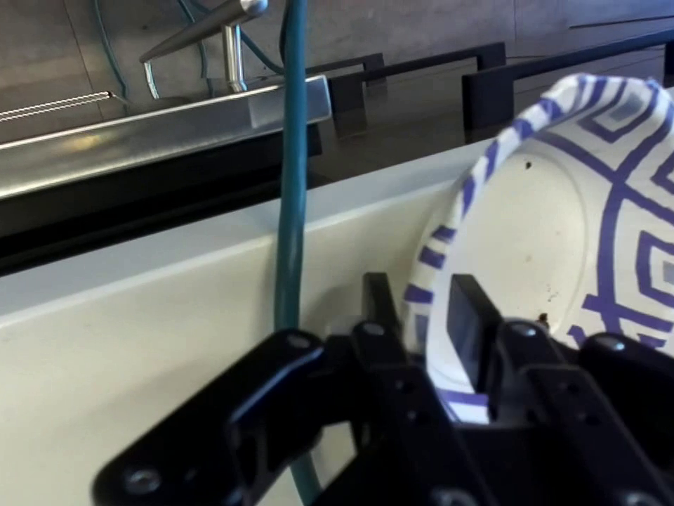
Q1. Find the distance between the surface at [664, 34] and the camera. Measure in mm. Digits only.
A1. 385

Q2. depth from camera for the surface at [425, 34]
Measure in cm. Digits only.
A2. 109.7

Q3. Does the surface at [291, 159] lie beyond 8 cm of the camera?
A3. yes

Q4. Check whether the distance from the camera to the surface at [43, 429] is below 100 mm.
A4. no

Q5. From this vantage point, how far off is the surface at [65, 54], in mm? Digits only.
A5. 851

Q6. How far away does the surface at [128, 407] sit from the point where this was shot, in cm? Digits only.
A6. 16.8

